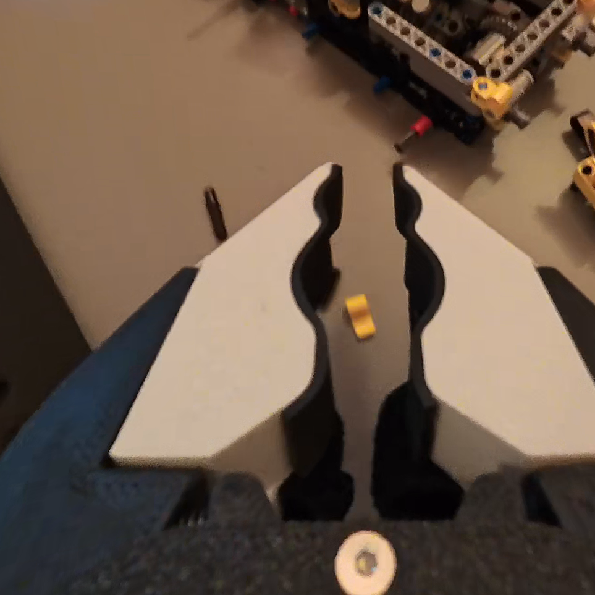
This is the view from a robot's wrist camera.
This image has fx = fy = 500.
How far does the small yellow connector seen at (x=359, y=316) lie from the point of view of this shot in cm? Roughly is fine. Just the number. 20
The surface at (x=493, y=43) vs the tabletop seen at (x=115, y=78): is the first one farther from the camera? No
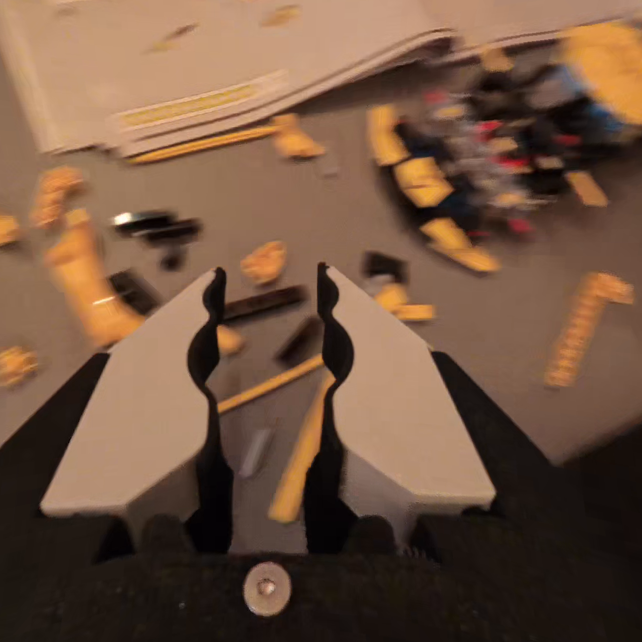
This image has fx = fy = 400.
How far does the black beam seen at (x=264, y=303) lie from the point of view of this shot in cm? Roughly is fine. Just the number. 21
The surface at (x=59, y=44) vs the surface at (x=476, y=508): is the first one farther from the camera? Yes
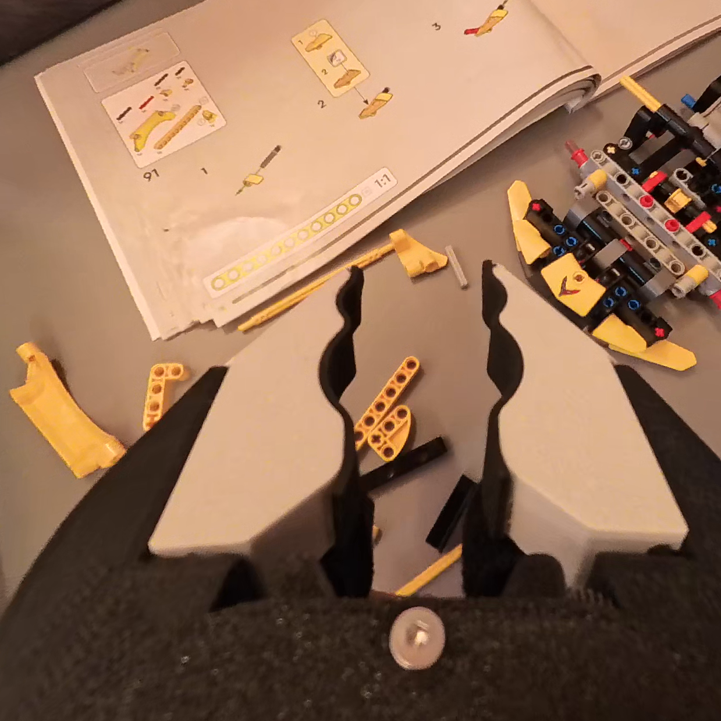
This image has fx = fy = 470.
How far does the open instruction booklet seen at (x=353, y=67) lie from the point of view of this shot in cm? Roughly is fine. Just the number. 26
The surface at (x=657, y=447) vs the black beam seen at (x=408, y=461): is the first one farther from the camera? No
